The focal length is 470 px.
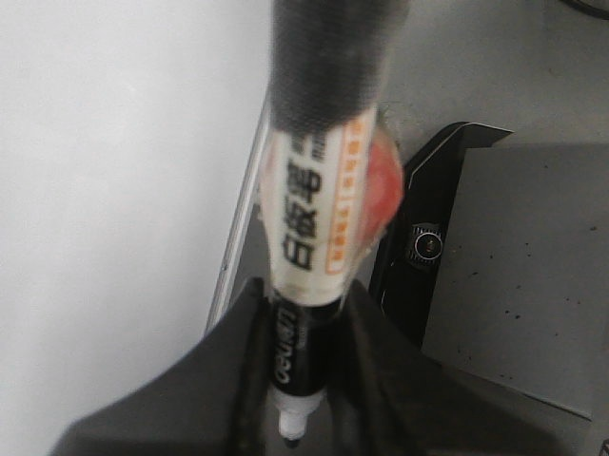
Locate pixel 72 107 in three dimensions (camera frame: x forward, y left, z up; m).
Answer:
(0.246, 0.121, 0.052)

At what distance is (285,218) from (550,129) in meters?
1.111

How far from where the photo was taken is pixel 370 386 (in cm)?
7.8

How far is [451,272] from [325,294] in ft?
2.394

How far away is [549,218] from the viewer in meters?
0.584

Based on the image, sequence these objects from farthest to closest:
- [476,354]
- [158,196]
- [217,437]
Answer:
1. [476,354]
2. [158,196]
3. [217,437]

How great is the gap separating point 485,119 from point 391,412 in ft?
3.536

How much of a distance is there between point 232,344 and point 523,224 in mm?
620

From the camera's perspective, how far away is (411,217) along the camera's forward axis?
89.7cm

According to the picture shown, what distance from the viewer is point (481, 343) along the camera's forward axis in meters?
0.653

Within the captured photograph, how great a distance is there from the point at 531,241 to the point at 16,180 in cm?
57.5

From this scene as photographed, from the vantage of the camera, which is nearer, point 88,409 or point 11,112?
point 11,112

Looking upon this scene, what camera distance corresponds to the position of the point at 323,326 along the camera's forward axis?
0.102 metres

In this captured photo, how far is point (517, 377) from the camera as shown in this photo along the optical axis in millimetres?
569

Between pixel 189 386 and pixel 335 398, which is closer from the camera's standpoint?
pixel 189 386

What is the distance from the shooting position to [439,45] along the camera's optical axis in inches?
41.81

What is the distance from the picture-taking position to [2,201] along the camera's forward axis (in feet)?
0.748

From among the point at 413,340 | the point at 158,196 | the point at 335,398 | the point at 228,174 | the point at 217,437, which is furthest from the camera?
the point at 413,340

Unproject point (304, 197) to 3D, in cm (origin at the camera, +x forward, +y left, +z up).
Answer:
(8.7, 0.0, 0.2)

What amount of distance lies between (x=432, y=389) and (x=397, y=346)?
0.015 metres

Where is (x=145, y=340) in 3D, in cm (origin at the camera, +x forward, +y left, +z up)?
(30.8, 10.5, -8.8)

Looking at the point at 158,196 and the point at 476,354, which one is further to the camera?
the point at 476,354

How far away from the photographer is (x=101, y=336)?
28.1 cm
